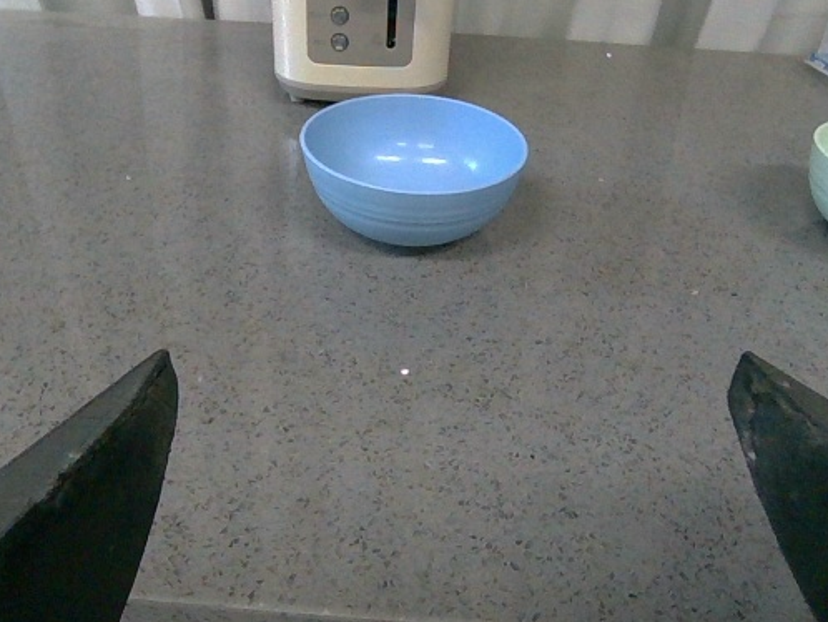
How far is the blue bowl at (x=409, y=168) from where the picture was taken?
About 0.45 m
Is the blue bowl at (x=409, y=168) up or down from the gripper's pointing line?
Down
